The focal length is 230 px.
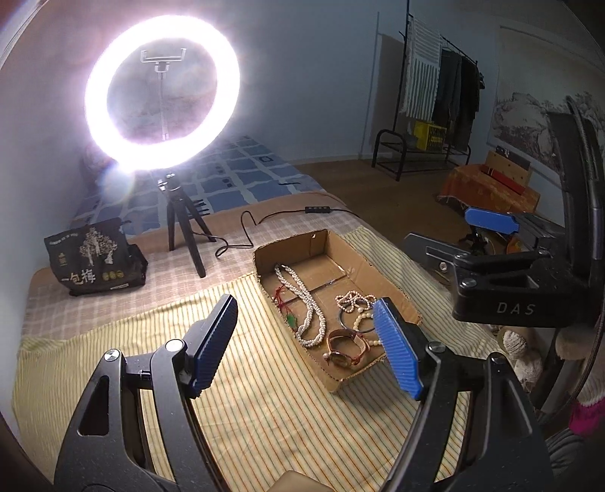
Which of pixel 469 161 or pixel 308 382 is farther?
pixel 469 161

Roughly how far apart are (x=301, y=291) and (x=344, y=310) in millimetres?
84

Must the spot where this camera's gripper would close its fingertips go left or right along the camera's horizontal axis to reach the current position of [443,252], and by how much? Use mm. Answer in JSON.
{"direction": "right", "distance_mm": 83}

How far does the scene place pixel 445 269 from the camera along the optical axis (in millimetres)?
113

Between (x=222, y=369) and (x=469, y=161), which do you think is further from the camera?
(x=469, y=161)

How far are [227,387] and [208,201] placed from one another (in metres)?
0.585

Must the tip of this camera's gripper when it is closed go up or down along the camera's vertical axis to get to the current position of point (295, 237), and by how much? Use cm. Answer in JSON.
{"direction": "up", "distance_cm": 3.7}

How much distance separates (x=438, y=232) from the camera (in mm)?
1227

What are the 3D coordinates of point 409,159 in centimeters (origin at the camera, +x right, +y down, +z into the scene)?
(116.1, -86.3, 224.1)

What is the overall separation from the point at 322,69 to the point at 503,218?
6.313 feet

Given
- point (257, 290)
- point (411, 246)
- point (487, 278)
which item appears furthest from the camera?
point (257, 290)

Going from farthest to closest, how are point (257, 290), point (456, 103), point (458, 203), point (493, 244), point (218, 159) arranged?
point (456, 103) > point (458, 203) > point (493, 244) > point (218, 159) > point (257, 290)

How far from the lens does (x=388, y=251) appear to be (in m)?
0.508

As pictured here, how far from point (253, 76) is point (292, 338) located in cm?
170.3

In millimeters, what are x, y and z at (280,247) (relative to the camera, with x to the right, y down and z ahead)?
(-42, 16, 430)

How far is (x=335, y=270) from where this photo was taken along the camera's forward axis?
45.4cm

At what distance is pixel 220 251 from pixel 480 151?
3.422 m

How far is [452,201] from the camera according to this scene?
147.3 centimetres

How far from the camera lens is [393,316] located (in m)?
0.098

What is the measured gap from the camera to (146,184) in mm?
808

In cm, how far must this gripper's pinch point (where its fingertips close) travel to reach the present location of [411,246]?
7.8

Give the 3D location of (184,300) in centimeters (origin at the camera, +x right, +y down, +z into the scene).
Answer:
(-20.9, 10.9, 36.5)

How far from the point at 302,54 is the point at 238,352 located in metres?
1.913

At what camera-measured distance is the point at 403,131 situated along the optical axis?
2127mm

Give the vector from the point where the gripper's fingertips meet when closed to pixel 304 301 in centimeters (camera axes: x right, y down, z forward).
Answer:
(0.3, 7.0, 25.3)

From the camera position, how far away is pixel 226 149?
1.204 meters

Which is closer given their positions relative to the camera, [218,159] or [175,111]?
[175,111]
